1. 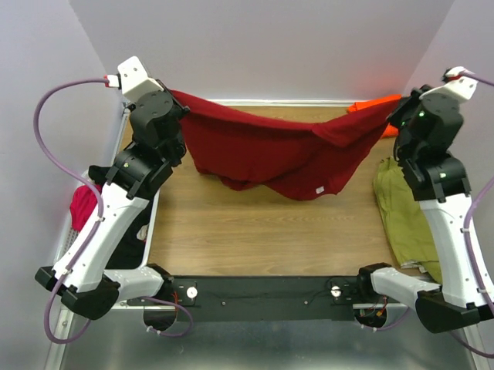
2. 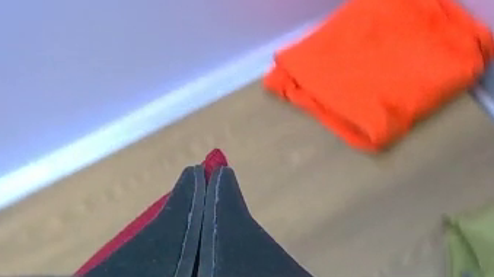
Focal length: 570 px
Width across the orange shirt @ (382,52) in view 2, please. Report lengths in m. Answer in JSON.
{"value_m": 0.213}
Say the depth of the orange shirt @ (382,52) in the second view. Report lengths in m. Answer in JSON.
{"value_m": 0.666}
